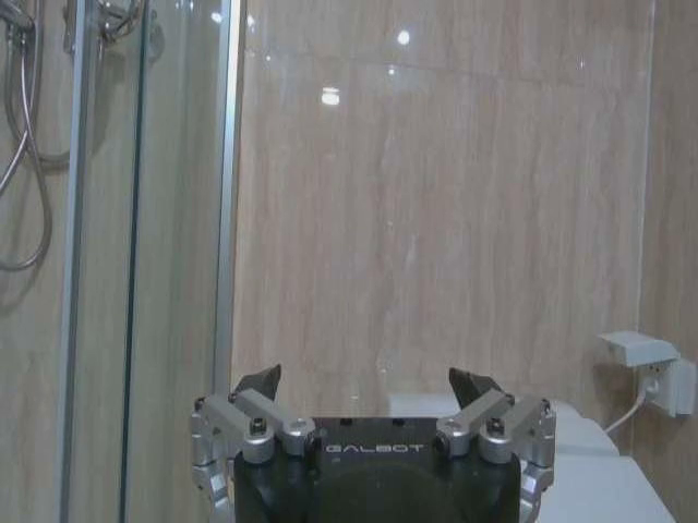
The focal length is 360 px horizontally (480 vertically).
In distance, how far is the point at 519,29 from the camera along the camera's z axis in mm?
910

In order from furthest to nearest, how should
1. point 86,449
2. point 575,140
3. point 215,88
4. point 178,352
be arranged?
point 575,140 → point 215,88 → point 178,352 → point 86,449

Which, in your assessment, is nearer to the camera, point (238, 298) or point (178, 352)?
point (178, 352)

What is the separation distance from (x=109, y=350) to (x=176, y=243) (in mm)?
216

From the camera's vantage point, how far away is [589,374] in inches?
35.42

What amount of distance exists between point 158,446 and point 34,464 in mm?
477

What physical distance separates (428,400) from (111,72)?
73.7cm

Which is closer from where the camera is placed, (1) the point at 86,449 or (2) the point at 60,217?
(1) the point at 86,449

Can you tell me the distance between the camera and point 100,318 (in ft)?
1.365

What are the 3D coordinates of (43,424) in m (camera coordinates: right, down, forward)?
(-0.713, 0.275, 0.830)

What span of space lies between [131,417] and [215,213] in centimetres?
39.0

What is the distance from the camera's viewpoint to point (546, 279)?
0.909 metres

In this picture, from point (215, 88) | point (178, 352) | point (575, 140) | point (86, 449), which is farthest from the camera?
point (575, 140)

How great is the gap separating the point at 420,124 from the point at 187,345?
655 millimetres

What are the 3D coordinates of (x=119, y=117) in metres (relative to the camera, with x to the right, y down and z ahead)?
(-0.293, -0.143, 0.452)

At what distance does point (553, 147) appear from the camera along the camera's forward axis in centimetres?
91.7

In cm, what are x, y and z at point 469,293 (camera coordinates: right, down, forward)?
(29.8, 5.1, 89.0)

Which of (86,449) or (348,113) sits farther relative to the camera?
(348,113)

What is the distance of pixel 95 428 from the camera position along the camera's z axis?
0.418 m

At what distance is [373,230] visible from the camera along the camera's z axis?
34.21 inches

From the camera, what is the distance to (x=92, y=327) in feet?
1.333

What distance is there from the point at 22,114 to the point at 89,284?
69.9cm

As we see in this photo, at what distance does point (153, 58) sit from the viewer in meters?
0.504
